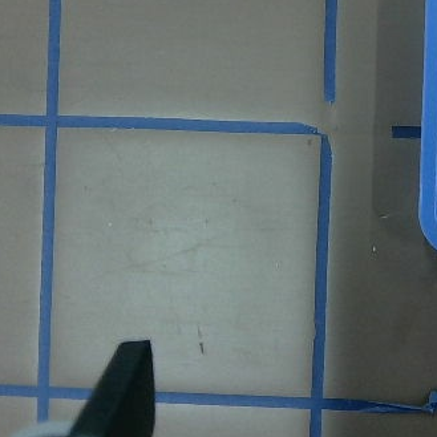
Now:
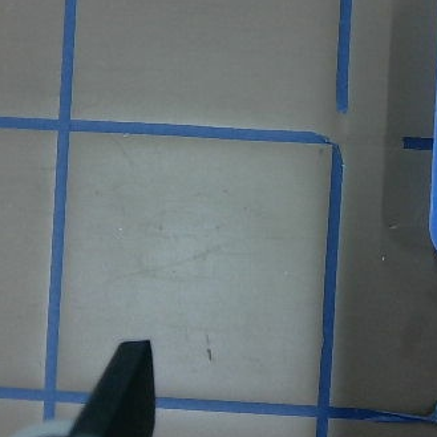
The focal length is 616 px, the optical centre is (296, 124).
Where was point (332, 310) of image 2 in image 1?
[324, 301]
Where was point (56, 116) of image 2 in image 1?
[43, 112]
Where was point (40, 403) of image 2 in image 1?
[33, 399]
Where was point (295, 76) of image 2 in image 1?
[282, 67]
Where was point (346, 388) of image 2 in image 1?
[339, 379]
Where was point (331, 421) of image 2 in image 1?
[324, 413]
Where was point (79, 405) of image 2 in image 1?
[75, 403]
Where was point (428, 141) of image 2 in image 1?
[416, 129]
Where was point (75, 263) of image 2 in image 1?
[65, 259]
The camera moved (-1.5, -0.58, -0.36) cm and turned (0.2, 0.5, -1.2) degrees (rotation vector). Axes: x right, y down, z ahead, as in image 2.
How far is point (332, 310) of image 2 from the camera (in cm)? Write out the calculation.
Same point in image 1: (324, 301)
Lens distortion: small
Without the rotation = (324, 301) rotated by (-0.2, -0.5, 1.2) degrees = (315, 304)
Shift in x = 315 - 332 = -17 px
Pixels from centre = 315 - 296 = 19 px
Depth = (focal length × move right - pixels from centre × move ahead) / shift = (616 × (-1.5) - 19 × (-0.36)) / (-17) = (-924 - (-6.84)) / (-17) = -917.16 / (-17) = 54.0 cm
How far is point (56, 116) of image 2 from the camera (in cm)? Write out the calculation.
Same point in image 1: (43, 112)
Lens distortion: small
Without the rotation = (43, 112) rotated by (-0.2, -0.5, 1.2) degrees = (37, 109)
Shift in x = 37 - 56 = -19 px
Pixels from centre = 37 - 296 = -259 px
Depth = (focal length × move right - pixels from centre × move ahead) / shift = (616 × (-1.5) - (-259) × (-0.36)) / (-19) = (-924 - 93.24) / (-19) = -1017.24 / (-19) = 53.5 cm
